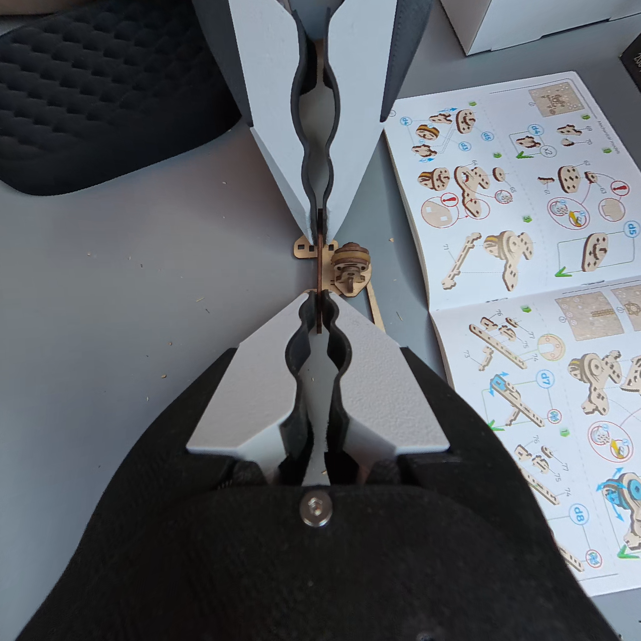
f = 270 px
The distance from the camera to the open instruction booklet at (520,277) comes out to 16.0 cm.
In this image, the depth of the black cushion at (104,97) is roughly 17.5 cm.
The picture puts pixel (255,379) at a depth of 8.3 cm.
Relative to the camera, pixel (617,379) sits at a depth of 14.9 cm.
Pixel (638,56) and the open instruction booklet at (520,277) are 18.4 cm apart.
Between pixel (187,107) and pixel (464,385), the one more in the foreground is pixel (464,385).
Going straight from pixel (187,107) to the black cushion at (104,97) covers 5.6 cm.
